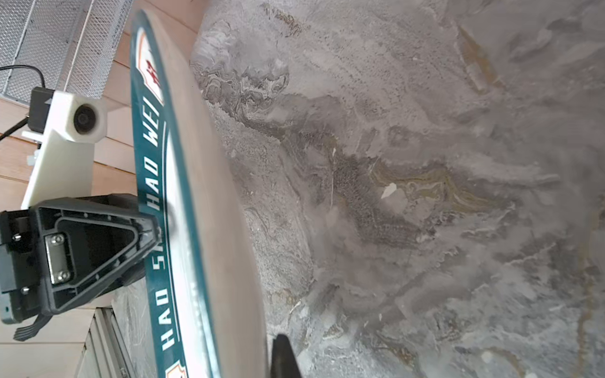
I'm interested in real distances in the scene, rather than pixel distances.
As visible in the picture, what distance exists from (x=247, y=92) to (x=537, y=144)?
0.302 meters

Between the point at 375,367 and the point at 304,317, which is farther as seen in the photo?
the point at 304,317

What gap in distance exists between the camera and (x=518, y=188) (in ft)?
0.614

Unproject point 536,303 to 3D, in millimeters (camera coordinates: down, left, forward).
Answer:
(50, -108, 173)

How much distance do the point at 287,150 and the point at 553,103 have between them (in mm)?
199

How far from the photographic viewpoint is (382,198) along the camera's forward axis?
0.238 metres

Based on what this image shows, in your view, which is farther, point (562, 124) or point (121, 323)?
point (121, 323)

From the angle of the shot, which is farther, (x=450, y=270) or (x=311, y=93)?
(x=311, y=93)

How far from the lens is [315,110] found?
12.08 inches

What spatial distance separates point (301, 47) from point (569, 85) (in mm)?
232

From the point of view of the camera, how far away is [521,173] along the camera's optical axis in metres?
0.188

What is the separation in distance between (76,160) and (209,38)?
38.9cm

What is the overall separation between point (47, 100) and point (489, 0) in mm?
301

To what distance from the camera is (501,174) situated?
7.61 inches

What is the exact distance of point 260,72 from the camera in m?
0.389

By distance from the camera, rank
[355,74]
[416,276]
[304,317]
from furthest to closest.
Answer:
[355,74] → [304,317] → [416,276]

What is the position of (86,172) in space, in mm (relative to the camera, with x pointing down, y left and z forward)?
(-12, 166, 223)

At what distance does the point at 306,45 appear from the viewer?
0.338m

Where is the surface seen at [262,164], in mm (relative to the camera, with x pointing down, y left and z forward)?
(-25, 47, 345)

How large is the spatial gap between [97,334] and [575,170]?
2.335ft

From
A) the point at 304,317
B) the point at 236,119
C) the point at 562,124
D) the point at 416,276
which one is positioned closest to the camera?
the point at 562,124

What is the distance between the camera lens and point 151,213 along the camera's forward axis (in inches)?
7.01

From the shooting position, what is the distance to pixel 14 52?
15.56 inches
